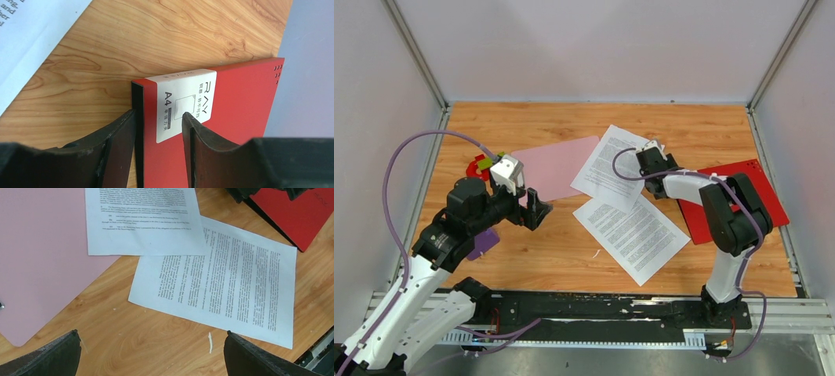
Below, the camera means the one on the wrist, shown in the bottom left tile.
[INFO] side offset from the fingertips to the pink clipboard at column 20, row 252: left: 20.2cm
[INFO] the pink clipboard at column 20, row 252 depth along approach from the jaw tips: 22.1cm
